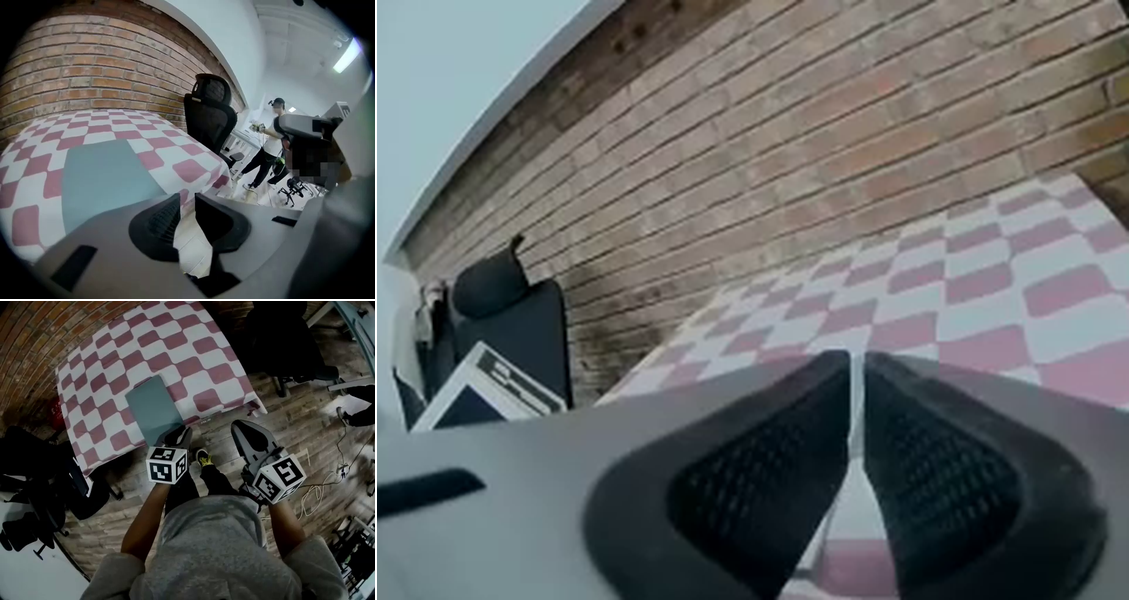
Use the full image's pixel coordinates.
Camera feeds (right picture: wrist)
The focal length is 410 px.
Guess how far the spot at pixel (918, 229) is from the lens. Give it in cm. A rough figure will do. 70 cm.
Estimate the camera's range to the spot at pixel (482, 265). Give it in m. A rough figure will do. 1.19 m.
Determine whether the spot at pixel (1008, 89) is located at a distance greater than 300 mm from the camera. Yes.
